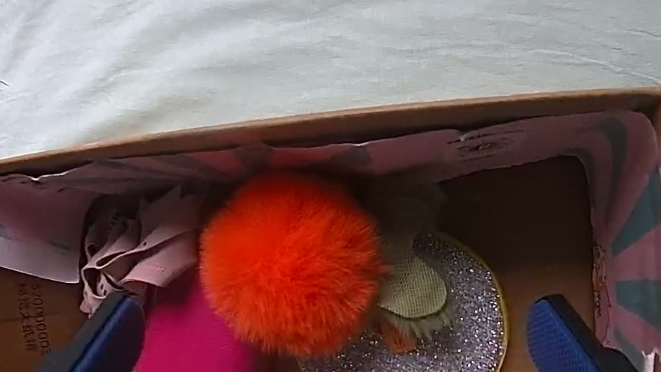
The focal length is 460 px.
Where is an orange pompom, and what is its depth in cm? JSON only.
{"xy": [291, 265], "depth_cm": 14.9}
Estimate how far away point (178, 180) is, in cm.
20.0
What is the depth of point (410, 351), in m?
0.190
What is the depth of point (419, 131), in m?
0.130
